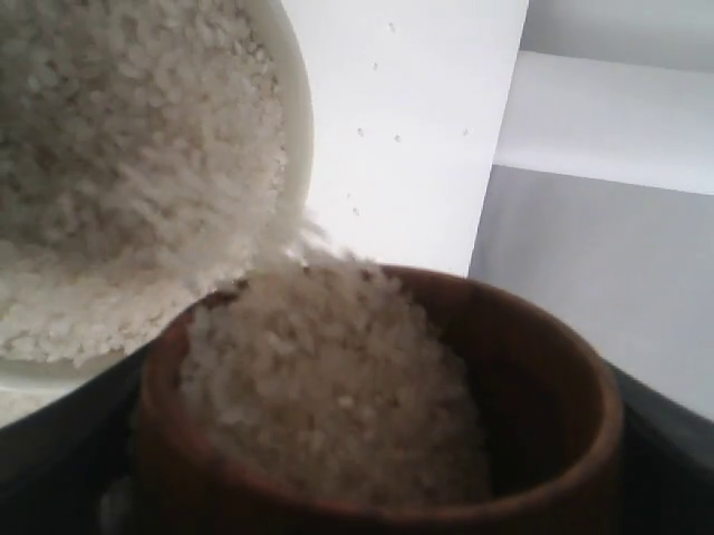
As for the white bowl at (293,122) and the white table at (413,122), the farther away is the white table.
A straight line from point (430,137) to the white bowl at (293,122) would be seven inches long.
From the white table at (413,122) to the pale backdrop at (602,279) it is eight inches.
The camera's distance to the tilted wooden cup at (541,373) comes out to four inches.
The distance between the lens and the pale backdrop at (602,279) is sixteen inches.
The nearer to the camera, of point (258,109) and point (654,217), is point (258,109).
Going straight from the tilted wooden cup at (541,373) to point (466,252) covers twelve inches.
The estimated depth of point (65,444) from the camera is three inches.
